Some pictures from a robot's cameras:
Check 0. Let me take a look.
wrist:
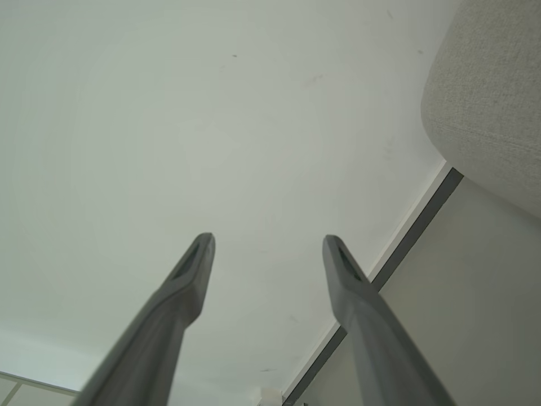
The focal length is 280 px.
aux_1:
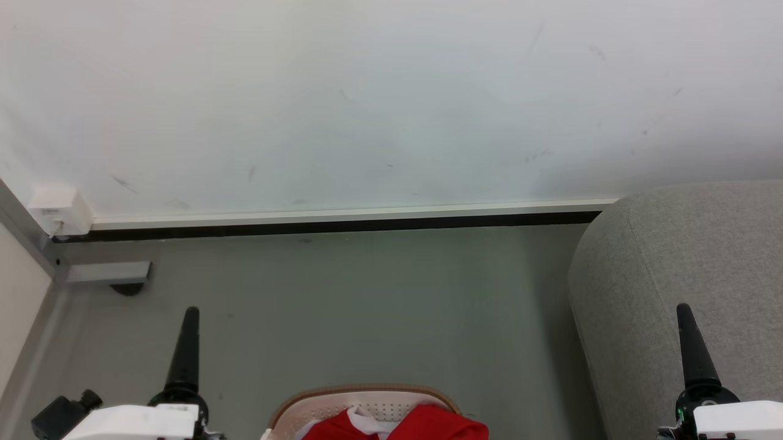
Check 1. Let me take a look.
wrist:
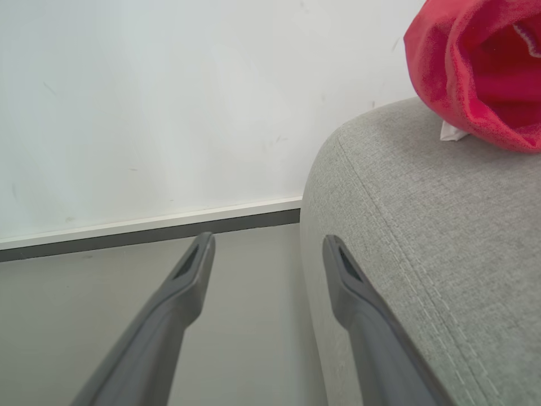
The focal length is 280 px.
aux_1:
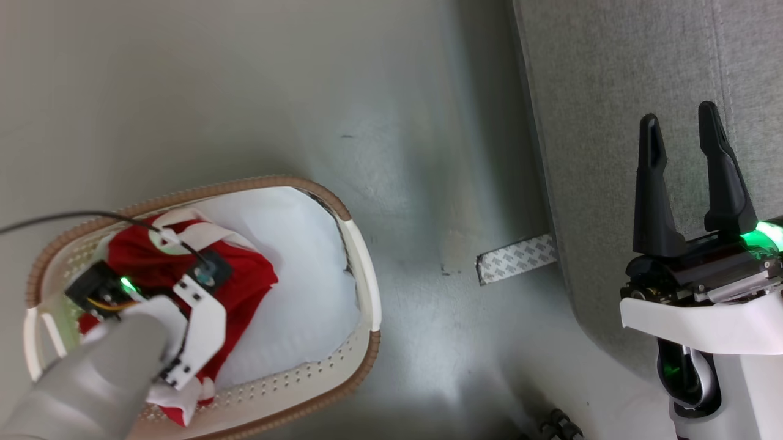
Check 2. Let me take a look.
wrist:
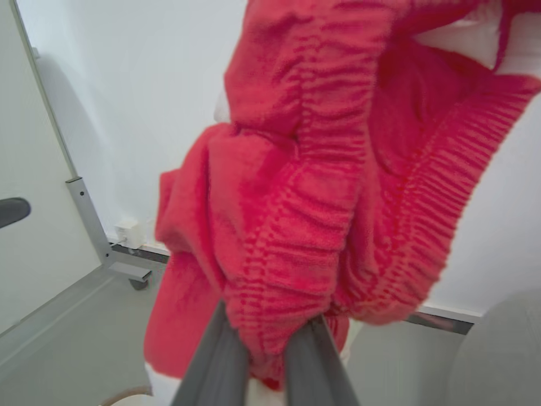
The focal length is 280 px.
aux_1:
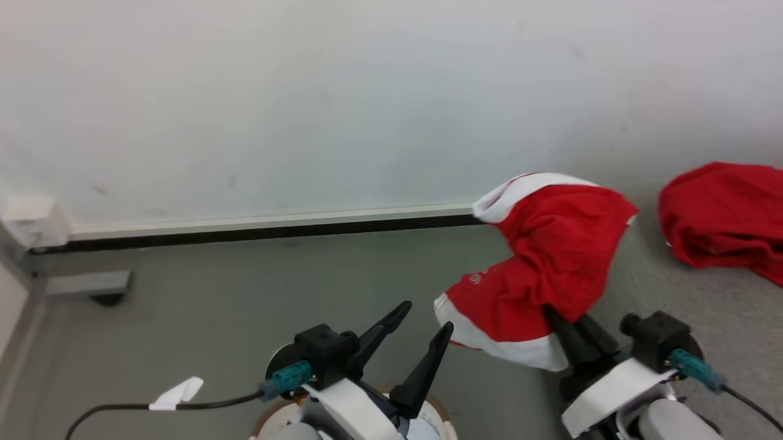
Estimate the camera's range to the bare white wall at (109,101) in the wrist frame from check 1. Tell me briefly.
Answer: 491 millimetres from the camera.
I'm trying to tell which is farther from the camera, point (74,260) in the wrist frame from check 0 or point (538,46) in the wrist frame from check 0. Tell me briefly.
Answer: point (74,260) in the wrist frame from check 0
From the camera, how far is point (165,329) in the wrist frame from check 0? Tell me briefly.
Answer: Estimated at 69 millimetres.
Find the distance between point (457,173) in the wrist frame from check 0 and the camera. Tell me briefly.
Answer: About 661 millimetres.
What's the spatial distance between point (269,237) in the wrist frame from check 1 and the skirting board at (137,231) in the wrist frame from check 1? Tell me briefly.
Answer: Roughly 319 millimetres.
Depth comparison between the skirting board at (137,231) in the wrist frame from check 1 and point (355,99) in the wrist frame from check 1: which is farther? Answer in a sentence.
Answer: The skirting board at (137,231) in the wrist frame from check 1 is deeper.
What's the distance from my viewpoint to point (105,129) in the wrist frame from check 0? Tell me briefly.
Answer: Approximately 606 millimetres.
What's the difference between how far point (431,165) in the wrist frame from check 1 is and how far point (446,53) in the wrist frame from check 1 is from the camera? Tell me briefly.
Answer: Around 30 millimetres, I think.
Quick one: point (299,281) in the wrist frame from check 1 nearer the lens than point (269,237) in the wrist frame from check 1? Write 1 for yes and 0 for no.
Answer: 1
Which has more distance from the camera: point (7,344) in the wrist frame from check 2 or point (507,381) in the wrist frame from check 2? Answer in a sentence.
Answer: Point (7,344) in the wrist frame from check 2 is further.
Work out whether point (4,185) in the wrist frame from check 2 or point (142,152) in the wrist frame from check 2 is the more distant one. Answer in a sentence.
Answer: Point (142,152) in the wrist frame from check 2 is the more distant one.
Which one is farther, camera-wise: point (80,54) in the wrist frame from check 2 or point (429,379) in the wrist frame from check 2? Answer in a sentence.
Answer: It's point (80,54) in the wrist frame from check 2.
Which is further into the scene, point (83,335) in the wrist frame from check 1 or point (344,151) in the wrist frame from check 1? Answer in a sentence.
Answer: I'd go with point (83,335) in the wrist frame from check 1.
